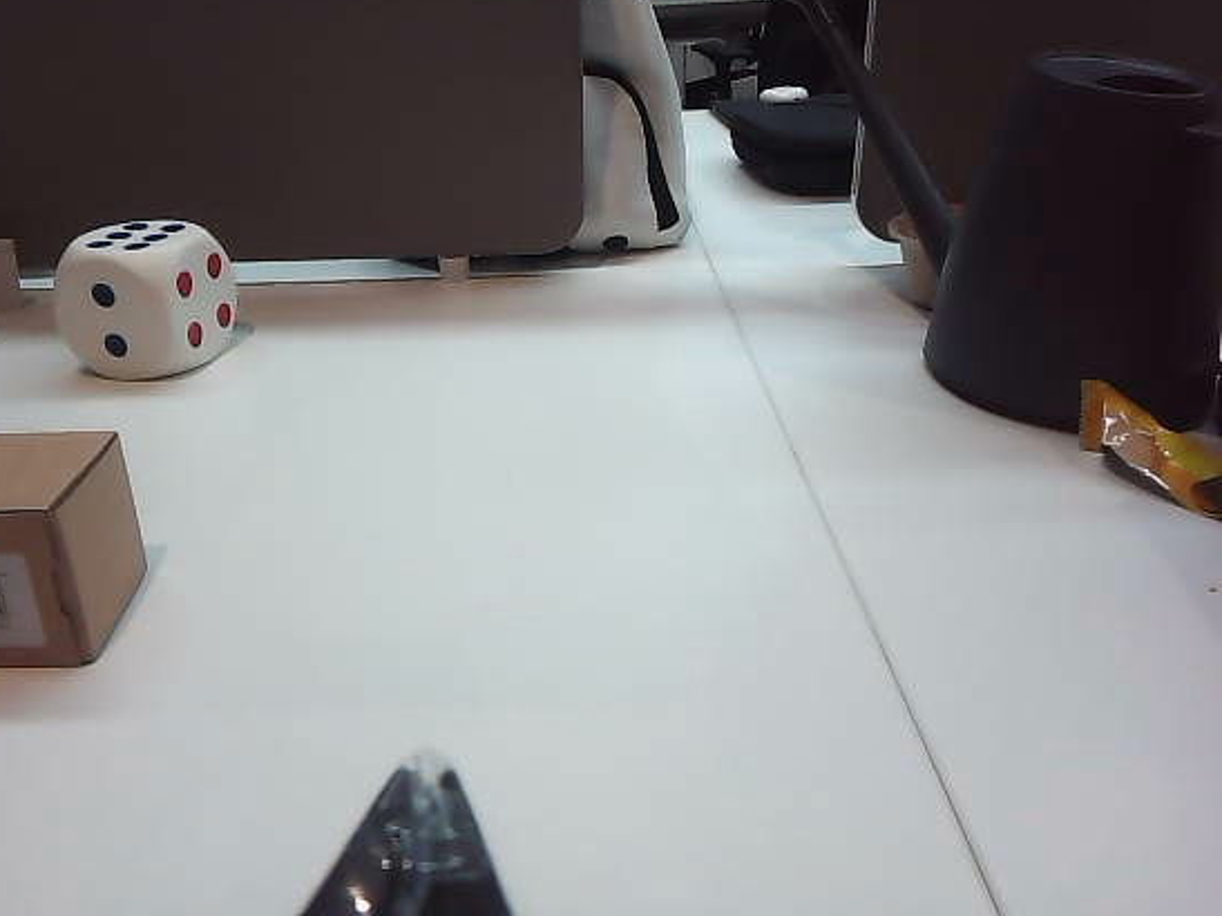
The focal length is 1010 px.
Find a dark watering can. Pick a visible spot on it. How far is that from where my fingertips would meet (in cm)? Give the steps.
Where the fingertips would meet: pixel (425, 772), depth ~ 9.6 cm
Dark watering can: pixel (1089, 235), depth ~ 49.1 cm
Forward = object depth - fingertip depth = 49.1 - 9.6 = 39.5 cm
Right of the fingertips ~ 28.3 cm
Down from the fingertips ~ -10.5 cm
Straight-line distance = sqrt(forward**2 + right**2 + down**2) = sqrt(39.5**2 + 28.3**2 + (-10.5)**2) = 49.7 cm
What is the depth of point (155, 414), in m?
0.581
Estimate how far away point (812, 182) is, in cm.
95.8
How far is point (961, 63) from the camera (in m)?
0.688
